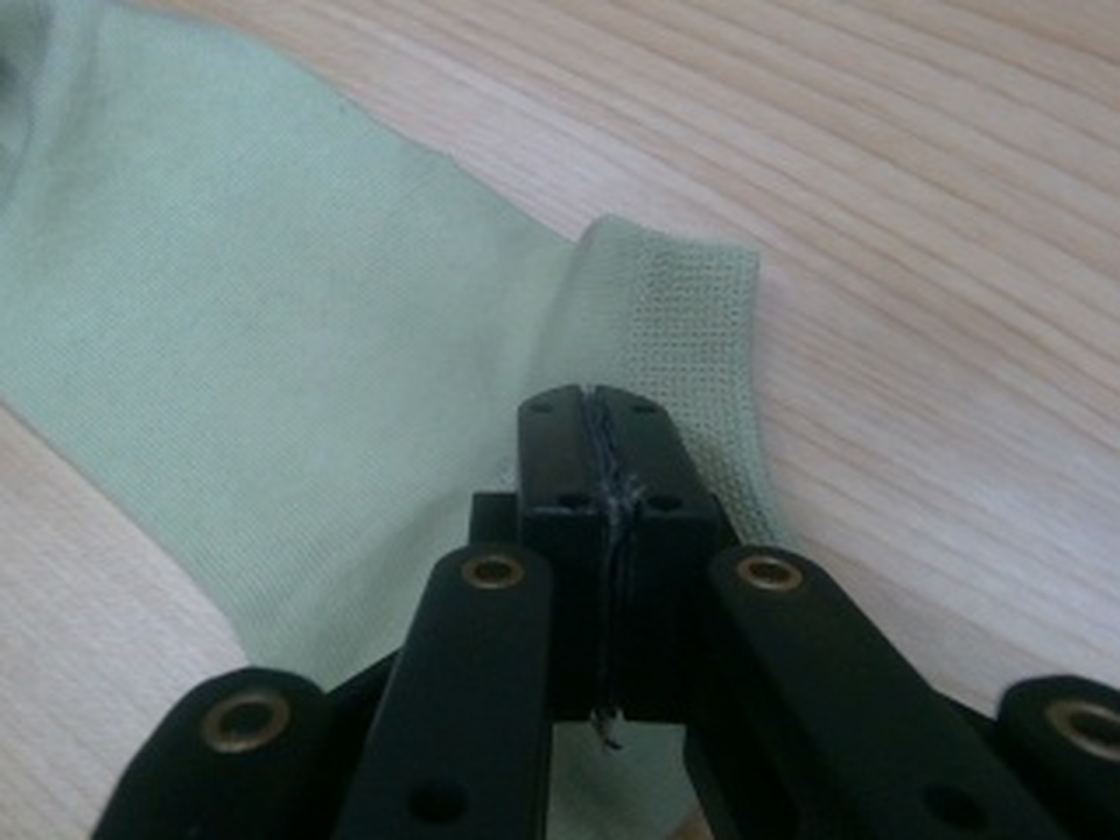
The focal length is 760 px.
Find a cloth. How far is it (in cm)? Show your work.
Pixel: (257, 306)
Opposite edges: (213, 597), (408, 140)
Size in pixels = √((408 - 213)² + (597 - 140)²) = 497 px
True size ≈ 8.4 cm
Distance = focal length × true size / size in pixels = 760 × 8.4 / 497 = 12.8 cm
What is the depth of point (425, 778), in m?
0.049
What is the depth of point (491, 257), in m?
0.124
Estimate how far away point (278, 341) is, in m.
0.124
